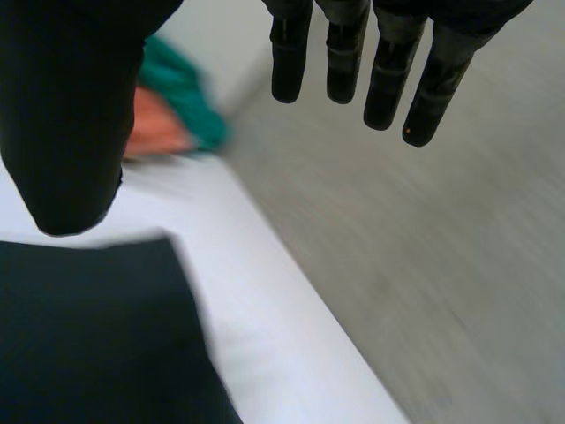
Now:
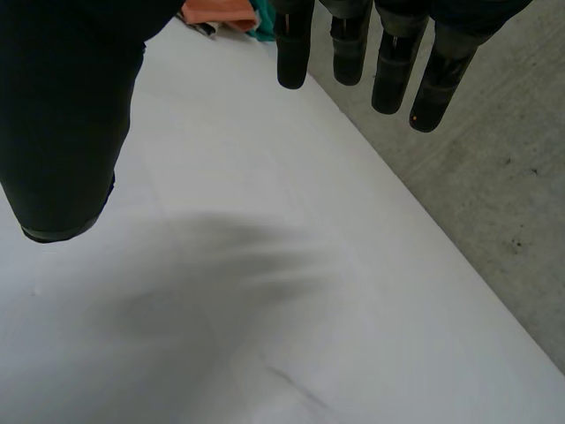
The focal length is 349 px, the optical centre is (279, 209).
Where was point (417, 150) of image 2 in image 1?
[346, 281]
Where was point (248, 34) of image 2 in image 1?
[180, 155]
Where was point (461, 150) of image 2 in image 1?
[388, 286]
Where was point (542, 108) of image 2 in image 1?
[457, 255]
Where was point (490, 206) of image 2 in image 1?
[417, 348]
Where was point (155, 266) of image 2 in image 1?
out of view
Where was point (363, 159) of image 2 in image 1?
[292, 294]
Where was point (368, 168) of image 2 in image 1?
[297, 306]
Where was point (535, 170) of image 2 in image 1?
[456, 316]
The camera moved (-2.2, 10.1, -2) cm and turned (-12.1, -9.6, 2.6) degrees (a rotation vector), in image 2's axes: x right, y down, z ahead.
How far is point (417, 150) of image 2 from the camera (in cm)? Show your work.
In image 1: (346, 281)
Lens distortion: small
With the camera's turn undone = (346, 281) rotated by (12.1, 9.6, -2.6) degrees = (409, 203)
Parallax in y = 203 - 150 = 53 px
Pixels from centre = 203 - 209 = -6 px
Depth = (focal length * move down - pixels from centre * move ahead) / parallax = (349 * 10.1 - (-6) * (-2)) / 53 = (3524.9 - 12) / 53 = 3512.9 / 53 = 66.3 cm
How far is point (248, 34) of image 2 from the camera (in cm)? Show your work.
In image 1: (180, 155)
Lens distortion: small
With the camera's turn undone = (180, 155) rotated by (12.1, 9.6, -2.6) degrees = (233, 82)
Parallax in y = 82 - 34 = 48 px
Pixels from centre = 82 - 209 = -127 px
Depth = (focal length * move down - pixels from centre * move ahead) / parallax = (349 * 10.1 - (-127) * (-2)) / 48 = (3524.9 - 254) / 48 = 3270.9 / 48 = 68.1 cm
